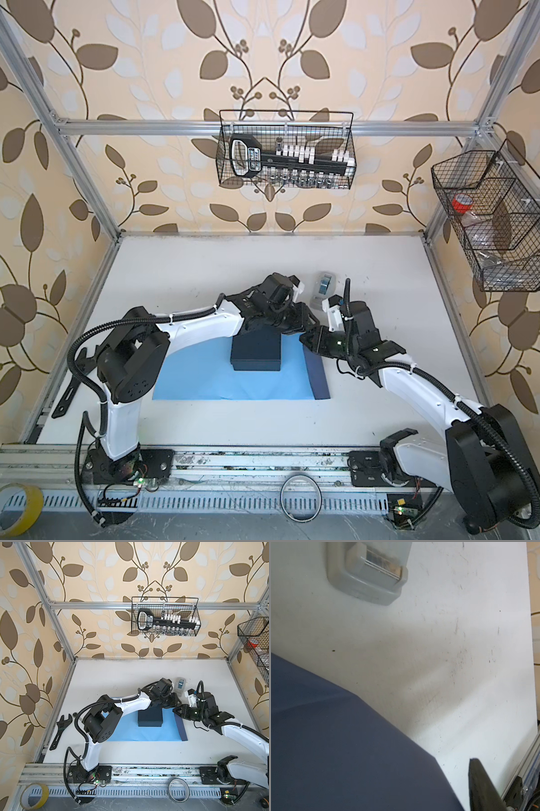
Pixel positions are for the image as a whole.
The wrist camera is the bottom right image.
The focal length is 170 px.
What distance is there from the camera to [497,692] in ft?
0.934

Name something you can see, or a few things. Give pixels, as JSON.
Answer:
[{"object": "slate paper", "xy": [297, 731]}]

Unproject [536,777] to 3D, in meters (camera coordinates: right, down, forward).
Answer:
(0.380, 0.281, 0.420)

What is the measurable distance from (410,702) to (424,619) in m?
0.090

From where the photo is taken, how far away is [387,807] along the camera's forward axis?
0.064 metres

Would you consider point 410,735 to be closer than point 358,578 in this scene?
No

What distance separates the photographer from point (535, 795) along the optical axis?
37.8 centimetres

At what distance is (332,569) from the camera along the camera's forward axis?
13.2 centimetres

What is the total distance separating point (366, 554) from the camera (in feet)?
0.368

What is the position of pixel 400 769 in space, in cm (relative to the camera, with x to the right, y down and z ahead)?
(-0.2, 6.2, 12.5)

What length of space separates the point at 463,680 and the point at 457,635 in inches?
2.38

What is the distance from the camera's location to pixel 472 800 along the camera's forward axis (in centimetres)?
8.0

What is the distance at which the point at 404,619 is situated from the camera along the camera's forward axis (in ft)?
0.578

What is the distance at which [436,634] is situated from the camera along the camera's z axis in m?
0.199

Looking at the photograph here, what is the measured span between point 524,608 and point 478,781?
0.400m

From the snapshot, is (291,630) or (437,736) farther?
(437,736)

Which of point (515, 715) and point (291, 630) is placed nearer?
point (291, 630)

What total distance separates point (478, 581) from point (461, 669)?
133 millimetres
